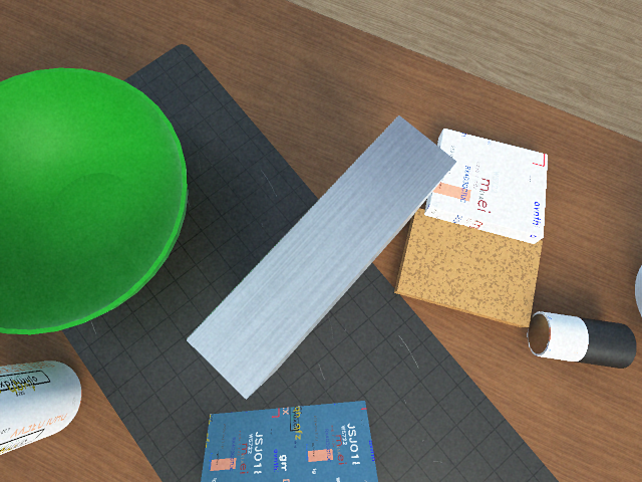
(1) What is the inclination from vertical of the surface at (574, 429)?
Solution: 90°.
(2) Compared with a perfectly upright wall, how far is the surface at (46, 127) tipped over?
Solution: 35°.
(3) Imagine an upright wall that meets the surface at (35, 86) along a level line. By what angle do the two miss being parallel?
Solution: 14°.
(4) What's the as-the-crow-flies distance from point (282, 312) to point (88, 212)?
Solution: 23.2 centimetres.
